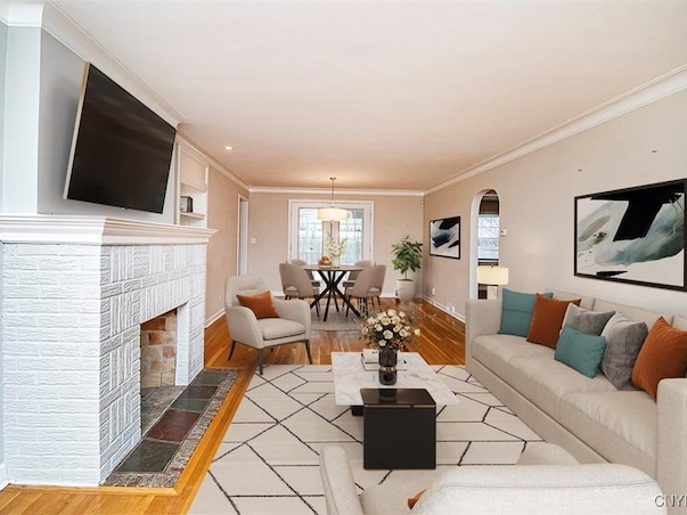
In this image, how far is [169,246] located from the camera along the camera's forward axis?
3331mm

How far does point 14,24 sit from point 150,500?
2546mm

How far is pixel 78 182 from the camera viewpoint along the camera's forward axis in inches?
93.5

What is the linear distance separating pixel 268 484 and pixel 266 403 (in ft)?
3.70

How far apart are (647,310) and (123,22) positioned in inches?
152

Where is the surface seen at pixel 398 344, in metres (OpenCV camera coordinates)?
(0.38, 0.60, 2.91)

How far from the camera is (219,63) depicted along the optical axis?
9.06 feet

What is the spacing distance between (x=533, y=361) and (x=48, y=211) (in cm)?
330

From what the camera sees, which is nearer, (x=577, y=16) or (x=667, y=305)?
(x=577, y=16)

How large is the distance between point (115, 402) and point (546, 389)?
105 inches

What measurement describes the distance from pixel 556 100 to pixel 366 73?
1.65m

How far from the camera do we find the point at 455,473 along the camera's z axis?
0.81m

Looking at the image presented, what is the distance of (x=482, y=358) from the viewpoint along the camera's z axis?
3839mm

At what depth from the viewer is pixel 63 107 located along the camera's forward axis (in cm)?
239

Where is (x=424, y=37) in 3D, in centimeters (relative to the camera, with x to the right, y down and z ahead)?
(46, -125, 239)

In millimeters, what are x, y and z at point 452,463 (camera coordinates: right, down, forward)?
(662, 1245, 2565)

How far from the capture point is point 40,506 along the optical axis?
6.69ft

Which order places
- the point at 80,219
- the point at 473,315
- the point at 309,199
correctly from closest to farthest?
the point at 80,219, the point at 473,315, the point at 309,199

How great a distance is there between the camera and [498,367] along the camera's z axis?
348cm

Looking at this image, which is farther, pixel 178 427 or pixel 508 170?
pixel 508 170

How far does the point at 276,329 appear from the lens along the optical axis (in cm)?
415

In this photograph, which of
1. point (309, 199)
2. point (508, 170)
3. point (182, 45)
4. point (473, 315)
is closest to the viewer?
point (182, 45)

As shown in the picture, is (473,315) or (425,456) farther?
(473,315)
